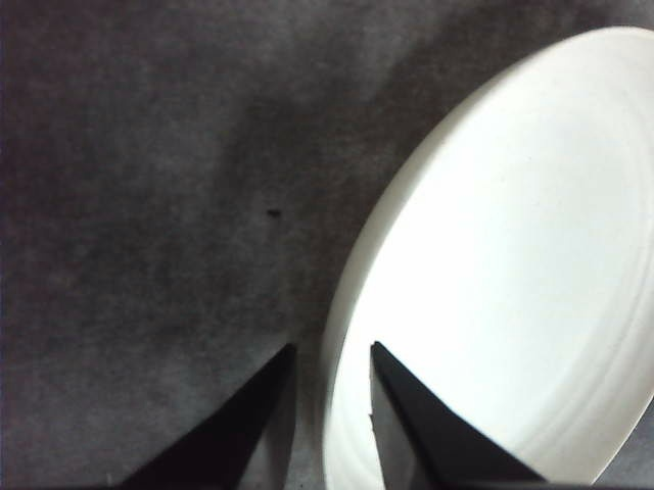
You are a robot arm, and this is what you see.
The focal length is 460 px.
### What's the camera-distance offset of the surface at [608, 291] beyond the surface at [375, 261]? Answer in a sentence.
The distance from the camera to the surface at [608, 291] minus the distance to the surface at [375, 261] comes out to 0.09 m.

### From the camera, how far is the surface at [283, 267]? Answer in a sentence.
In camera coordinates, the surface at [283, 267] has a depth of 0.13 m.

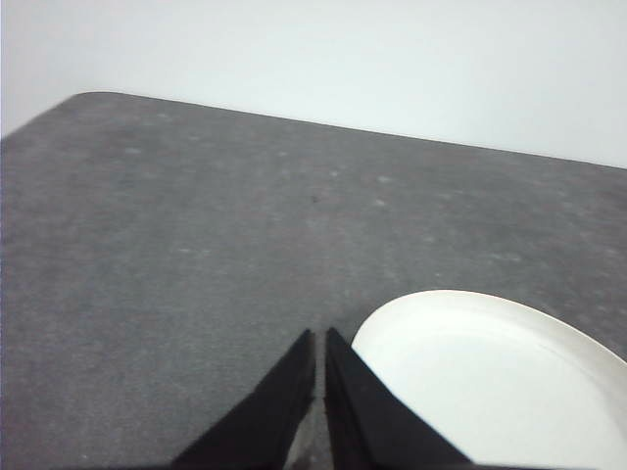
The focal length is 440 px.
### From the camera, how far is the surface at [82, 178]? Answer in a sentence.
In camera coordinates, the surface at [82, 178] has a depth of 0.44 m.

